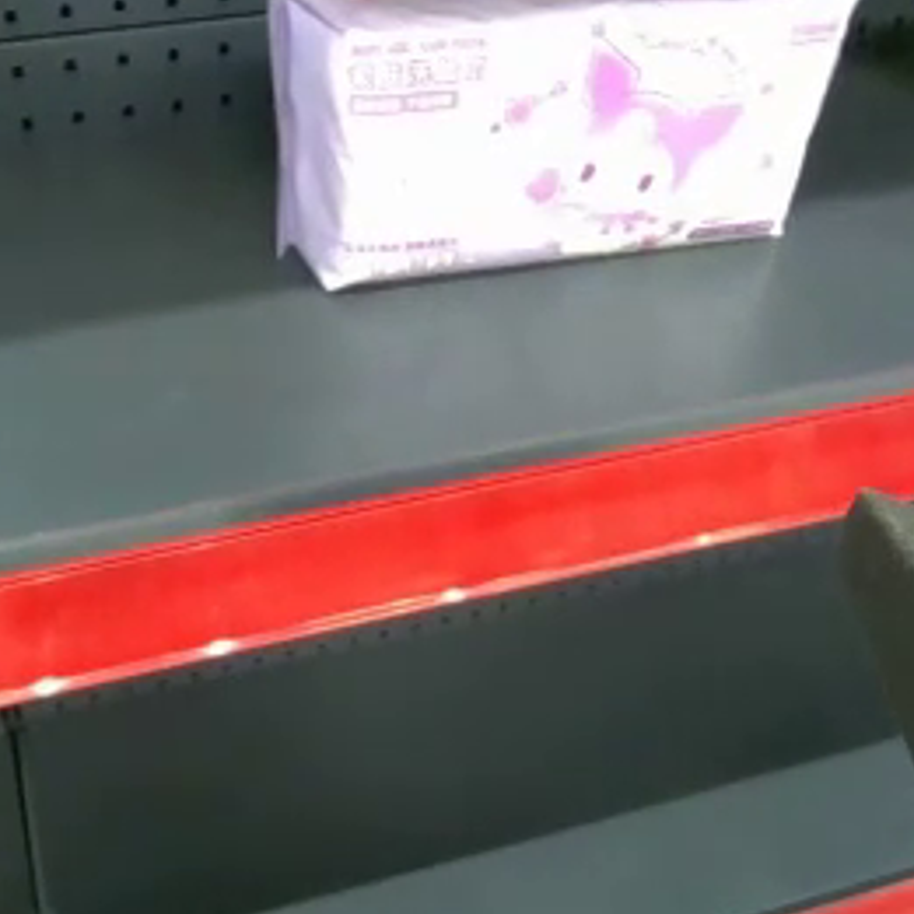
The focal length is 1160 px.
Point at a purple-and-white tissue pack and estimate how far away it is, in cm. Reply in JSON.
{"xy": [551, 96], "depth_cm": 41.8}
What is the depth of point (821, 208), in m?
0.508
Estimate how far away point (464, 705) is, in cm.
83.6
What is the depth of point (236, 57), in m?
0.559
